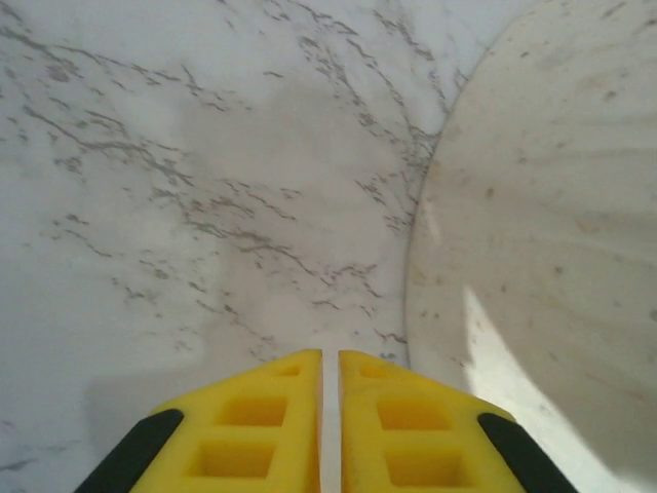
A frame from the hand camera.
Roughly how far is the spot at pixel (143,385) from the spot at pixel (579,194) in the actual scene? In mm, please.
Approx. 109 mm.

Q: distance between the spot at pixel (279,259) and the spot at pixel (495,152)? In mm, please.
Approx. 64 mm.

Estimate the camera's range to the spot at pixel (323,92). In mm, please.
Approx. 105 mm.

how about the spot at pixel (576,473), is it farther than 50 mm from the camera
Yes.

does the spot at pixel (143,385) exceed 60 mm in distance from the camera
Yes.

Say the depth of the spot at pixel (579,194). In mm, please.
Approx. 84 mm.

